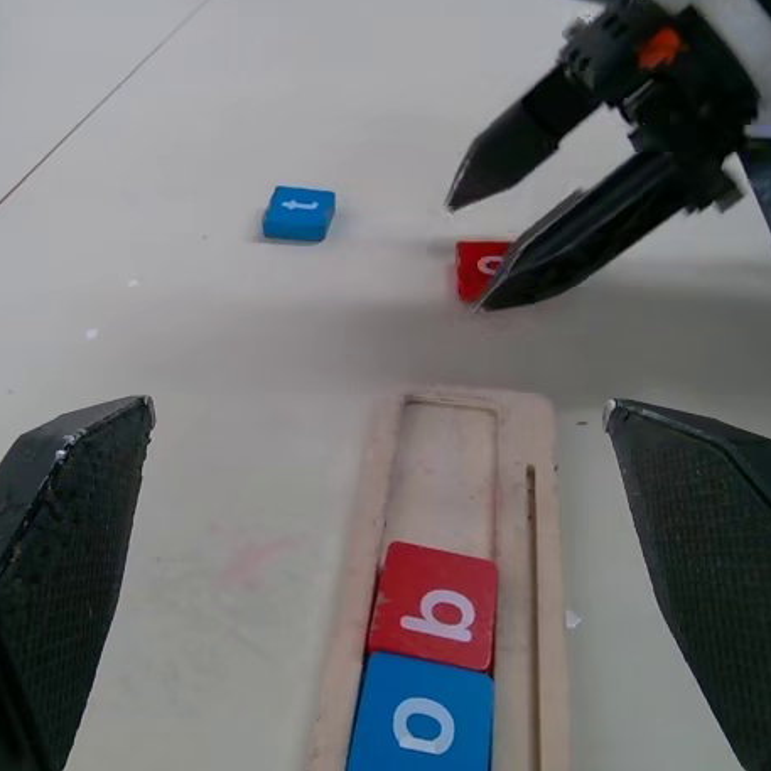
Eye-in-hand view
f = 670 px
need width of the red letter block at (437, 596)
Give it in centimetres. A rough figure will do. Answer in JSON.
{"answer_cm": 3}
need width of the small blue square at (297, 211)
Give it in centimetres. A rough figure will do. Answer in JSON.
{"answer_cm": 3}
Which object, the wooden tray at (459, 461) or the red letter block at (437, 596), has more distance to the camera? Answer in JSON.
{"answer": "wooden tray"}
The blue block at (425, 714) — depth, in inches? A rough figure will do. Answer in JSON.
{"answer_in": 6}
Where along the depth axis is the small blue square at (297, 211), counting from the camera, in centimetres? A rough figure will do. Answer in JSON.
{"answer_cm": 31}
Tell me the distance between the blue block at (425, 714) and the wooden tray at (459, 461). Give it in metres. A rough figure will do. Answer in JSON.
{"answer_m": 0.08}
